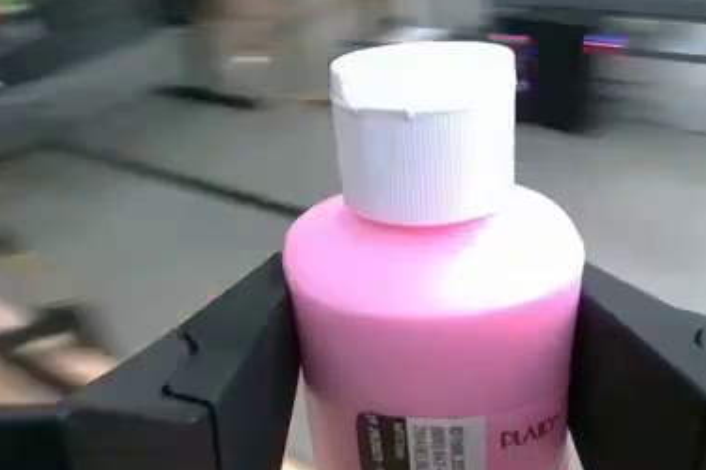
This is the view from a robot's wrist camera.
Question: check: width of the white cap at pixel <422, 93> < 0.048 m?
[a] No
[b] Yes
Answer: b

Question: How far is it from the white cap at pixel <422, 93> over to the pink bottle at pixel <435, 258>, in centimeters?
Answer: 2.3 cm.

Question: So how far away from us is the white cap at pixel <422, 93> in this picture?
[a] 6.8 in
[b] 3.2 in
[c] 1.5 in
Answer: b

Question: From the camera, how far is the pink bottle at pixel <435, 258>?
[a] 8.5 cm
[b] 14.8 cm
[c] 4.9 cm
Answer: a

